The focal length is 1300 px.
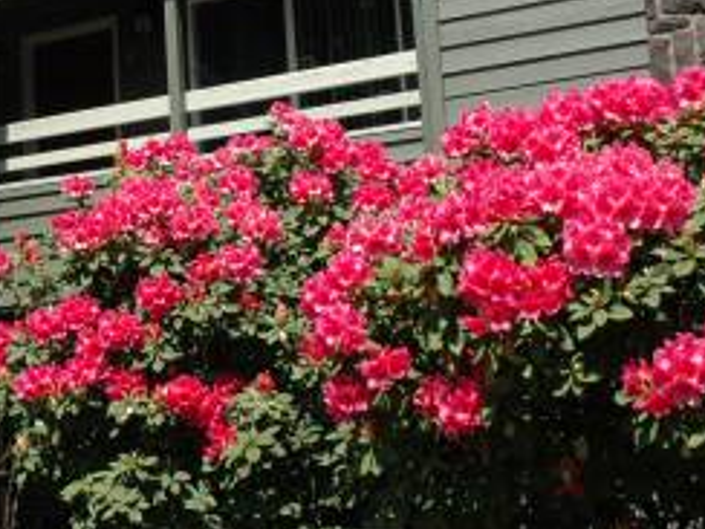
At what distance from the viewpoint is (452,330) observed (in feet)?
15.2

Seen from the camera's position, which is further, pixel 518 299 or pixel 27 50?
pixel 27 50

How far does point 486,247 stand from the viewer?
461 cm

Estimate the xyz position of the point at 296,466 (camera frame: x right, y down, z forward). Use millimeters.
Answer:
(-297, 1041, 6790)

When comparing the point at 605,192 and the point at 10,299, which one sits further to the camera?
the point at 10,299

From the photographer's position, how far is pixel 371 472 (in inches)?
211

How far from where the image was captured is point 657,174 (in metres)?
4.56

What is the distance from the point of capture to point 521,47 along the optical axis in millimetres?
8457

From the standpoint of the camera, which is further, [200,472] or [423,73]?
[423,73]

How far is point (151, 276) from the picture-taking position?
281 inches

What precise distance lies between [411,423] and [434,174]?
1369 mm

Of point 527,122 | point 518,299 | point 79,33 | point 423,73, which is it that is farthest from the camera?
point 79,33

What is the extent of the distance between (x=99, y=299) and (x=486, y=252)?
11.6 ft

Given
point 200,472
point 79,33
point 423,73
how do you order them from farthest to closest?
point 79,33 → point 423,73 → point 200,472

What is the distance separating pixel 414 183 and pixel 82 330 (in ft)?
7.07

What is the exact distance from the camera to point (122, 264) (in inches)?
287

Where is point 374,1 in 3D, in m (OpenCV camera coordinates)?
(0.18, -2.25, 11.14)

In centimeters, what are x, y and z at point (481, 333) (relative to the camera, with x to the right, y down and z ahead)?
(42, 23, 447)

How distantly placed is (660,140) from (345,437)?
1.83 metres

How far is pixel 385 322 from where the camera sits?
5.02 metres

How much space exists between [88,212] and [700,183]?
3.70 meters

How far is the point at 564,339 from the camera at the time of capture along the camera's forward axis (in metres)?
4.48

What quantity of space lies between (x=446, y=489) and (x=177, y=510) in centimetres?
202
